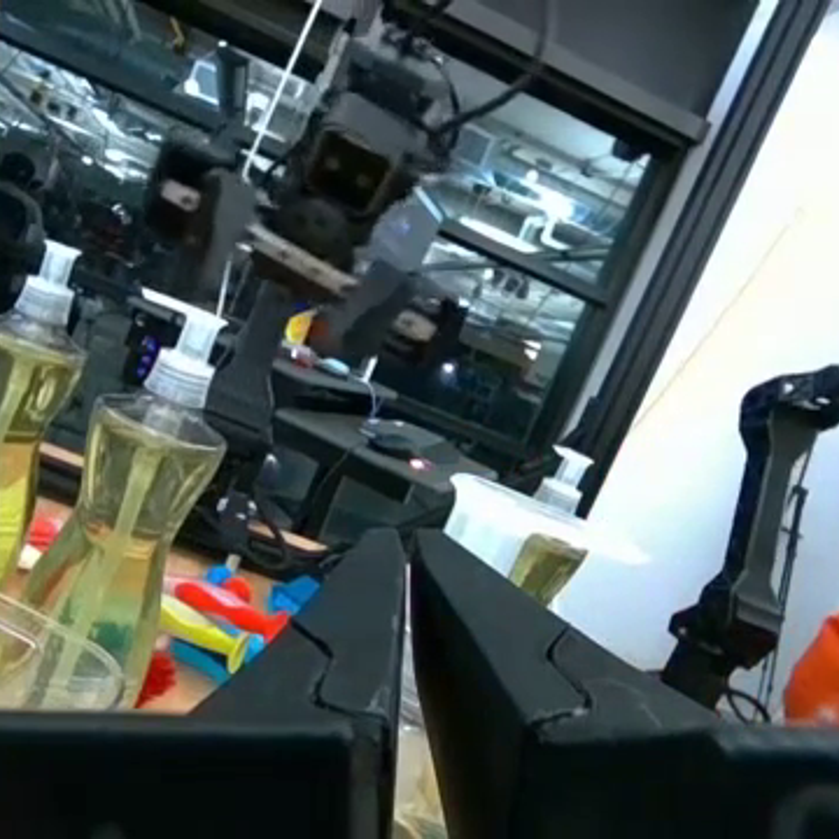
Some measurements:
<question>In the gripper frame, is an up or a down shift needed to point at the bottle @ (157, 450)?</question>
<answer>Shift down.</answer>
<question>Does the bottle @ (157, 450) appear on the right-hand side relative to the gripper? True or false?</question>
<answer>False.</answer>
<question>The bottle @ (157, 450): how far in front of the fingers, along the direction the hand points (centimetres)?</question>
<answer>Close to 25.5 centimetres.</answer>
